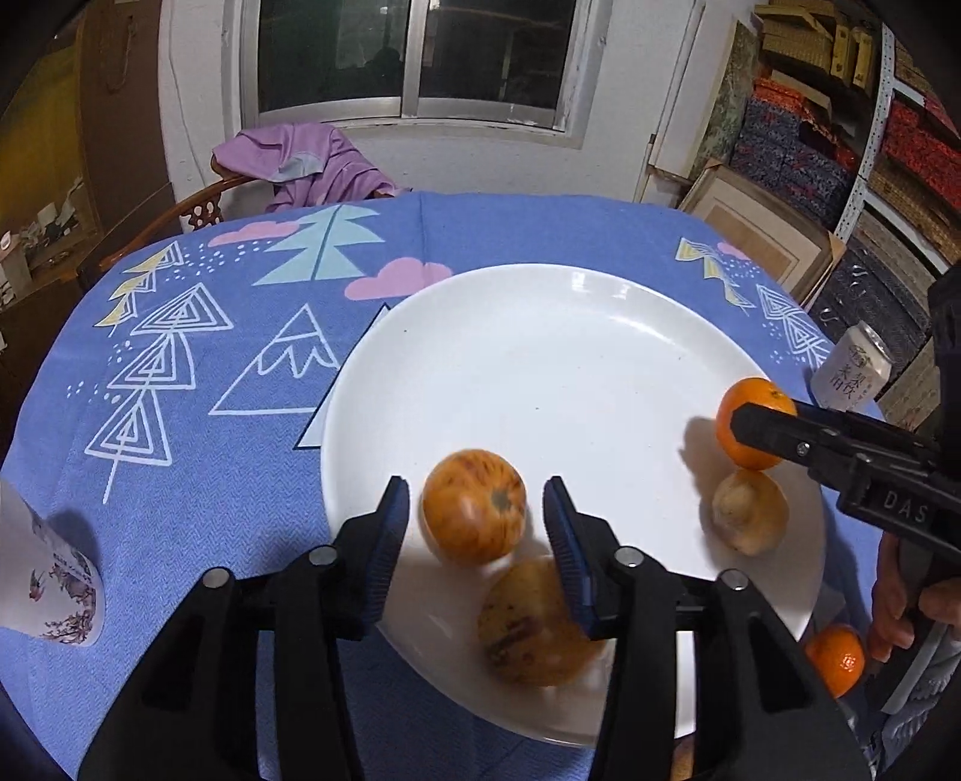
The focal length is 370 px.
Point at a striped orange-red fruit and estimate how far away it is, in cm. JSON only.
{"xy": [472, 506], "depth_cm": 10.6}
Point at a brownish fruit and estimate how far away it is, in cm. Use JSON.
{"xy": [534, 625], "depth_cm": 8.6}
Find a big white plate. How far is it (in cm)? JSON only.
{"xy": [540, 360], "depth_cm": 20.8}
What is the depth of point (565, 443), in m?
0.176
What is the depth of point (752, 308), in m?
0.320
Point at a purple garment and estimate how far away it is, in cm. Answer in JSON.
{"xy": [313, 161], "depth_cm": 65.0}
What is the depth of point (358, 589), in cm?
6.7
